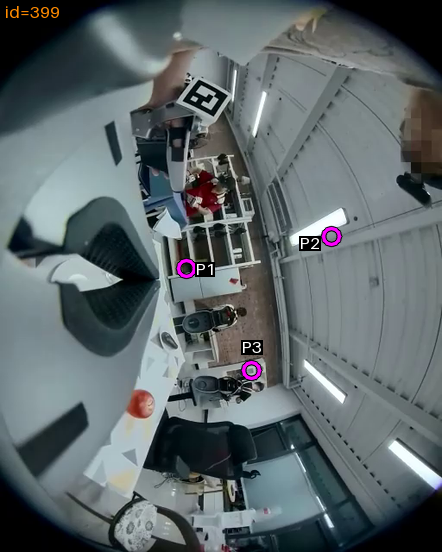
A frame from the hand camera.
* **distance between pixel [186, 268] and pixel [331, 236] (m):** 2.90
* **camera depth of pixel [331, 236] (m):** 1.67
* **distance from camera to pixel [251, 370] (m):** 3.07
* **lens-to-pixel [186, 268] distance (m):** 2.96
